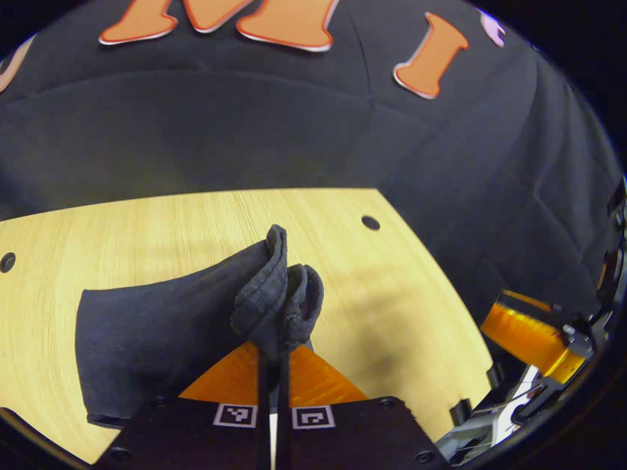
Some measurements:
### Estimate the distance that separates the jeans at column 157, row 335 and pixel column 333, row 399. Round it. Reply in plain English.
Somewhere around 26 cm.

### Which of pixel column 333, row 399 or the jeans at column 157, row 335 is the shorter distance from the camera? Reply in plain English.
The closer one is pixel column 333, row 399.

### Depth estimate for pixel column 157, row 151, please. Round it. Reply in plain English.
Pixel column 157, row 151 sits about 31 cm away.

### What is the depth value of pixel column 114, row 172? Round it. Reply in plain English.
30 cm, roughly.

### Work out how far pixel column 114, row 172 is from pixel column 146, row 102. Round it. Reply in plain English.
That's roughly 17 cm.

